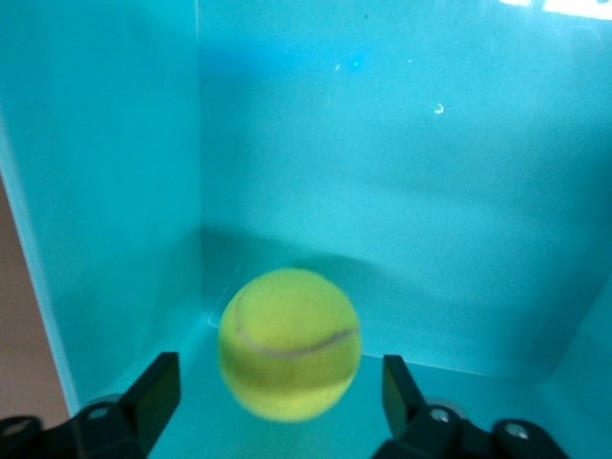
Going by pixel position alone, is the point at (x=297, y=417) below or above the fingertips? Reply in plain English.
In the image, the point at (x=297, y=417) is below the fingertips.
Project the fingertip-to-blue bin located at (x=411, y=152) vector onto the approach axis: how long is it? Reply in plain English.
That'd be 0.8 in.
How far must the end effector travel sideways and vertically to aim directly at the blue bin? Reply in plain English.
Needs 2.4 in right and 3.7 in up to point at the blue bin.
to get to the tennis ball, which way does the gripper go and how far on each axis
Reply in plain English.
About 0.1 in right, 0.5 in up and 0.0 in forward.
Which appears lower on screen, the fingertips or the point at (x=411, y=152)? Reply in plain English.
The fingertips are lower in the picture.
